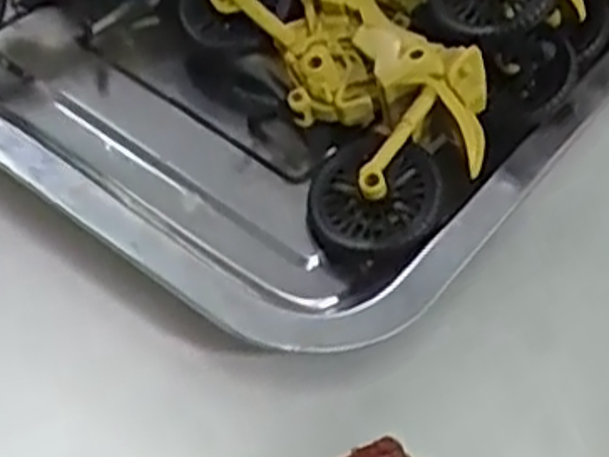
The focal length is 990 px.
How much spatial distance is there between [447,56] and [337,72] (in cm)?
3.2

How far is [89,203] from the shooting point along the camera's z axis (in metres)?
0.266

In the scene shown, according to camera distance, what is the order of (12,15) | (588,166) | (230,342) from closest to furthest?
(230,342) → (588,166) → (12,15)

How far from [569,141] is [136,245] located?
0.423ft

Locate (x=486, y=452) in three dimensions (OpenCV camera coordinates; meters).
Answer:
(0.045, 0.055, 0.240)

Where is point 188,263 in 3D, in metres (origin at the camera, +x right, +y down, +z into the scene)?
(-0.030, 0.009, 0.258)

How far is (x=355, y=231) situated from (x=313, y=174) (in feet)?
0.084

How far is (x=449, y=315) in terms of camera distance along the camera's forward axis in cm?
25.3

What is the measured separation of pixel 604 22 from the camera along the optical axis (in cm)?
31.8

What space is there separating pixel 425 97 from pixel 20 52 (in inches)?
5.36

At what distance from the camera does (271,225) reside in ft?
0.923

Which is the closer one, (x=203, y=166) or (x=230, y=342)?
(x=230, y=342)

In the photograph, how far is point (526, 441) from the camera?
0.795 feet

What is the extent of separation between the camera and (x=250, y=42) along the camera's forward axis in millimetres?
305

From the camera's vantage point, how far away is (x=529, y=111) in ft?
0.955

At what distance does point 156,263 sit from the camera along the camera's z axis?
0.843 feet

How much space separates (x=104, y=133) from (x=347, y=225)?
0.078 m

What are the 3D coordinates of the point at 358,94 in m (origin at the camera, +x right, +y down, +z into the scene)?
(0.016, -0.039, 0.288)

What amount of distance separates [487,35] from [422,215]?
0.060 metres

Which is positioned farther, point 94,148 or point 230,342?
point 94,148

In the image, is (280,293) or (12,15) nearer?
(280,293)

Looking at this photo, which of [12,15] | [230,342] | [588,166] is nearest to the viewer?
[230,342]

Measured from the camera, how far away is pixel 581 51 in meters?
0.307
